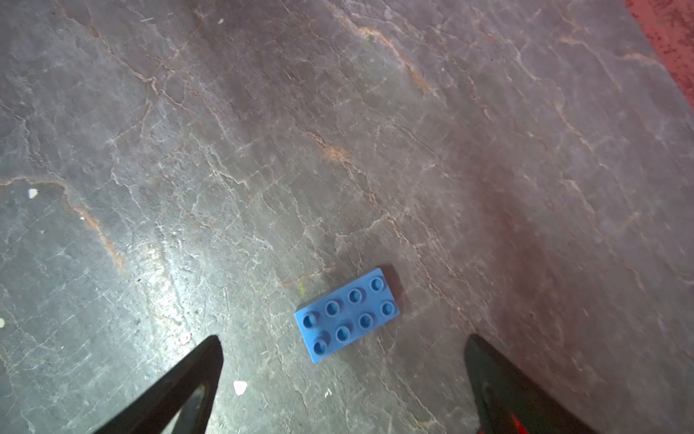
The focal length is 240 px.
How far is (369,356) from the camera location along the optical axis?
17.5cm

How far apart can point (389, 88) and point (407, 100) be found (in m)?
0.018

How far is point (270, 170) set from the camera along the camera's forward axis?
18.8cm

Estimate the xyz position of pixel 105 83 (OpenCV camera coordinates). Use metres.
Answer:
(-0.182, -0.092, 0.186)

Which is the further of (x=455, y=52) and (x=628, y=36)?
(x=628, y=36)

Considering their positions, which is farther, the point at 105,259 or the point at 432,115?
the point at 432,115

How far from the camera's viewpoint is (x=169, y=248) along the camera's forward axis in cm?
17.2

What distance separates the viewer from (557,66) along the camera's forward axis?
0.231 m

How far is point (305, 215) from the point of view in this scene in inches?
7.31

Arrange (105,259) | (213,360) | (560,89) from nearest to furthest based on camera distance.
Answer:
(213,360), (105,259), (560,89)

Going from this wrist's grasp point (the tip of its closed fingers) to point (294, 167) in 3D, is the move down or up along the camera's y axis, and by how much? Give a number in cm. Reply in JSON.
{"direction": "up", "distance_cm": 8.3}

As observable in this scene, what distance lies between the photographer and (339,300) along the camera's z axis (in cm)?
16.1

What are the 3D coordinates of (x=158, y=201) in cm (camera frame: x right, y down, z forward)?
(-13.4, -0.7, 17.6)

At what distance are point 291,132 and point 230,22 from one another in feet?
0.345

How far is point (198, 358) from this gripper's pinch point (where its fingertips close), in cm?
5.1

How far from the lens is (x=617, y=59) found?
0.786 feet

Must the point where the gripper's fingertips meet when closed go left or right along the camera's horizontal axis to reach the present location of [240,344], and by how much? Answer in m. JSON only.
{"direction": "left", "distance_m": 0.071}

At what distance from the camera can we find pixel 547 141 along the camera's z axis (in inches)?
8.54

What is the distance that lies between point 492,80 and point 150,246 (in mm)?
307

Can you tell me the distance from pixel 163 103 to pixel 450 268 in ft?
0.830

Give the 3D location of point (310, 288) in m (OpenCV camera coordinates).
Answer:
(-0.023, 0.052, 0.178)

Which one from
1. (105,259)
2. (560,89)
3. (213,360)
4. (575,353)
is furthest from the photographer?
(560,89)

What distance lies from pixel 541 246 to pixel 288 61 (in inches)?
10.00

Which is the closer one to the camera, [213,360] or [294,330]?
[213,360]

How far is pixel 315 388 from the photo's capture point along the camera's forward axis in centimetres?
16.8

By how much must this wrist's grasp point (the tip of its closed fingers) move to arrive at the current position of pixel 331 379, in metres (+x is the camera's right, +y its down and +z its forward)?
(-0.008, 0.059, 0.075)

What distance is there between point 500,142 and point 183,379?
254 millimetres
